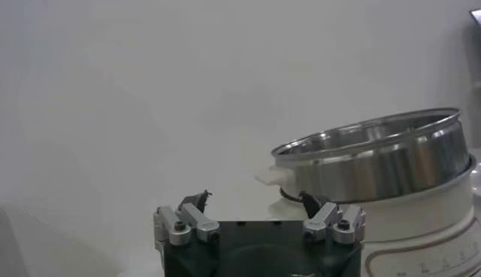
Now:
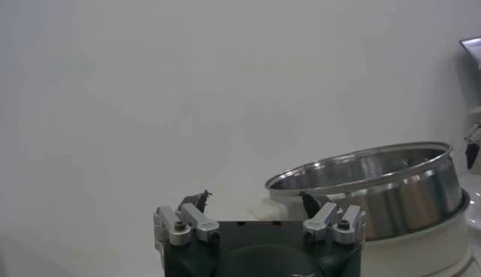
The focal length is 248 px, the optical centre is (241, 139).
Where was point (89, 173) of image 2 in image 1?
[94, 147]
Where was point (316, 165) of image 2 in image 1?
[322, 135]
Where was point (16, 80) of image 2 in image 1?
[15, 53]
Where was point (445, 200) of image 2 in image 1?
[451, 161]
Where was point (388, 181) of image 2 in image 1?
[394, 142]
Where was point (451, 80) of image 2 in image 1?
[458, 53]
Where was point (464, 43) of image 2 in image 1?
[474, 13]
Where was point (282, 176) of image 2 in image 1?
[288, 146]
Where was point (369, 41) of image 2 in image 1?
[375, 12]
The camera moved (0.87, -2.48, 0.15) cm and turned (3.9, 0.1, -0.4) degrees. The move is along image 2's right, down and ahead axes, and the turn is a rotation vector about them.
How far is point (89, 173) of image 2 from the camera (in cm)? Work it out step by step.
Same point in image 1: (94, 147)
Lens distortion: small
With the camera's turn undone = (94, 147) rotated by (-3.9, -0.1, 0.4) degrees = (93, 163)
Parallax in y = 163 - 173 = -10 px
Pixels from centre = 163 - 139 = 24 px
Depth = (focal length * move down - pixels from centre * move ahead) / parallax = (248 * (-2.48) - 24 * 0.15) / (-10) = (-615.04 - 3.6) / (-10) = -618.64 / (-10) = 61.9 cm
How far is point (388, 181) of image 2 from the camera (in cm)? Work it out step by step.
Same point in image 1: (394, 142)
Lens distortion: small
With the camera's turn undone = (394, 142) rotated by (-3.9, -0.1, 0.4) degrees = (394, 160)
Parallax in y = 160 - 181 = -21 px
Pixels from centre = 160 - 139 = 21 px
Depth = (focal length * move down - pixels from centre * move ahead) / parallax = (248 * (-2.48) - 21 * 0.15) / (-21) = (-615.04 - 3.15) / (-21) = -618.19 / (-21) = 29.4 cm
